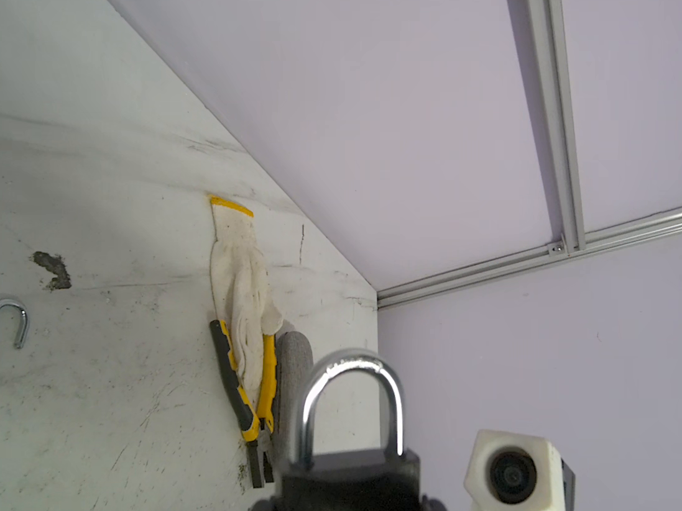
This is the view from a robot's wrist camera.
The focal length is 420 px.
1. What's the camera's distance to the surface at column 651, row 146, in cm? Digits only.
59.0
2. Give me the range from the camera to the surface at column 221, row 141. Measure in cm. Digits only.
54.6
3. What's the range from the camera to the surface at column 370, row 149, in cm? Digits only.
61.3
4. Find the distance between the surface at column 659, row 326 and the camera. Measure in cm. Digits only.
65.3
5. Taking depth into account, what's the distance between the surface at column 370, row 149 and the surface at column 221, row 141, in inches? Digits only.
8.1
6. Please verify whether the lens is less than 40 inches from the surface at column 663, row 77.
yes
